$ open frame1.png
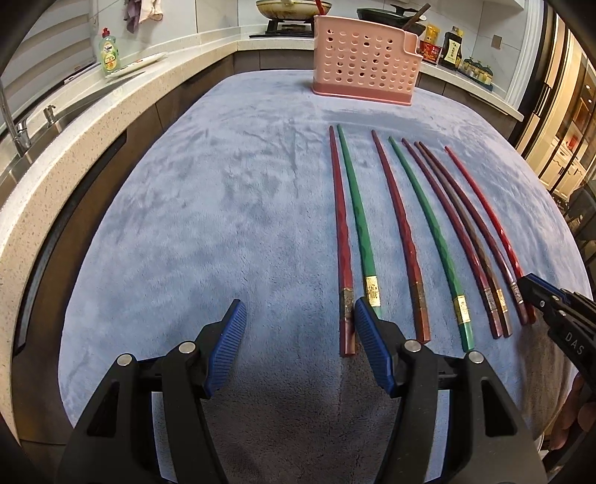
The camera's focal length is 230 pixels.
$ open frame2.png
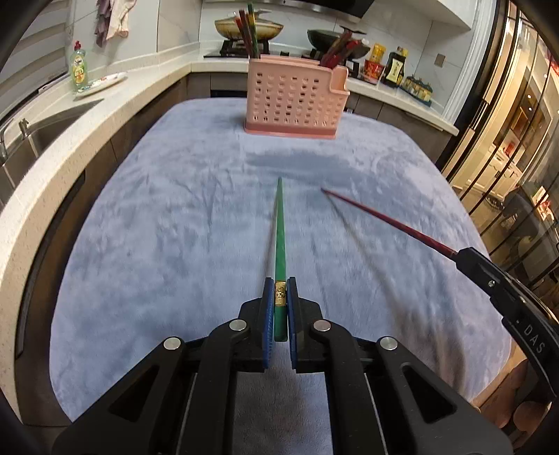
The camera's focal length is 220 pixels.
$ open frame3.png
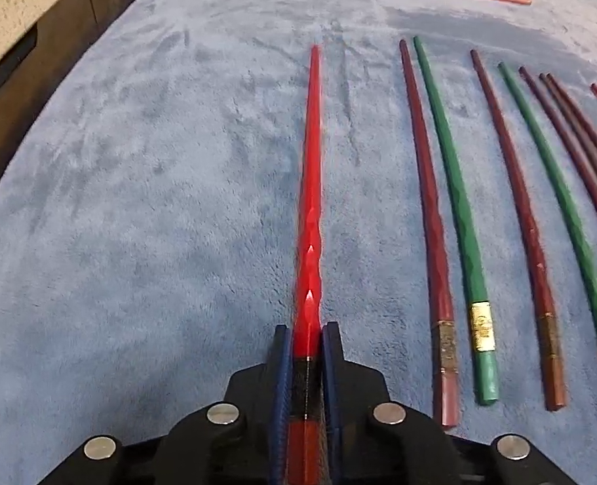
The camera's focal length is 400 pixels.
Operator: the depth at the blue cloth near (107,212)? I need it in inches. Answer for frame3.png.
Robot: It's roughly 6.5 inches from the lens.
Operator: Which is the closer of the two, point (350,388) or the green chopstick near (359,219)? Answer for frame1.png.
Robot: It looks like point (350,388) is nearer.
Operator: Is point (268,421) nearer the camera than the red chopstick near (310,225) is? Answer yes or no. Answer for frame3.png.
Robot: yes
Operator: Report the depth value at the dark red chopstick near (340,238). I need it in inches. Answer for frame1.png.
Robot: It's 6.1 inches away.
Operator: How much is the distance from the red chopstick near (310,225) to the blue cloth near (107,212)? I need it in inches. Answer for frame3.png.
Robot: My estimate is 3.6 inches.
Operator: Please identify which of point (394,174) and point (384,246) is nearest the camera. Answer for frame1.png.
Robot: Point (384,246).
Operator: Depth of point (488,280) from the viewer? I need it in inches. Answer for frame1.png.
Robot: 5.3 inches from the camera.
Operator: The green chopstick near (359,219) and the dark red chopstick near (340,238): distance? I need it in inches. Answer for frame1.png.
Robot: Somewhere around 0.9 inches.
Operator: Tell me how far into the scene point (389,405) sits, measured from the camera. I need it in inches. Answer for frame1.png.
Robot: Maybe 3.7 inches.
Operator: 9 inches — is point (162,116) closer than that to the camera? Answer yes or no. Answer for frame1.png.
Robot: no
